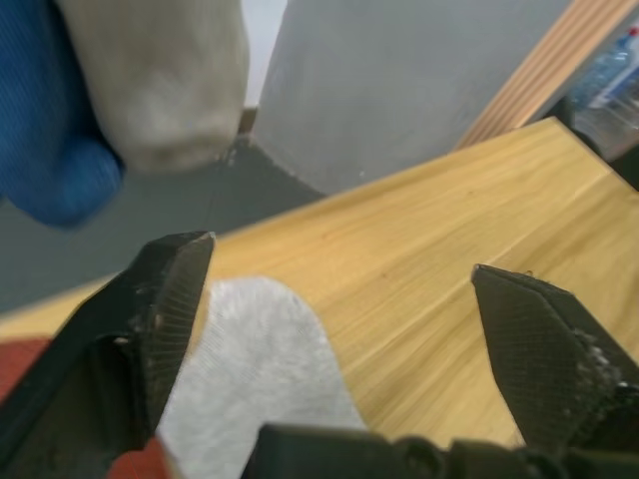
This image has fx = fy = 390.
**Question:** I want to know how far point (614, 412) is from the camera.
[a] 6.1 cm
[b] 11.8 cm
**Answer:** a

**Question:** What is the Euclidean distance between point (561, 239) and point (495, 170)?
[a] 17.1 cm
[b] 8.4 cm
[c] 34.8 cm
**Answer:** b

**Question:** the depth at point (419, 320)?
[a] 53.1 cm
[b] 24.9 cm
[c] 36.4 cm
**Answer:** b

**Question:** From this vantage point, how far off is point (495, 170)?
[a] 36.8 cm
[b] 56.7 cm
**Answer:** a

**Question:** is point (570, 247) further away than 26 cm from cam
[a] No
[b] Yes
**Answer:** b

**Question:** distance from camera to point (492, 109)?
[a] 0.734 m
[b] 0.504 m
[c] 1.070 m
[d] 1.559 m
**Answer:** b

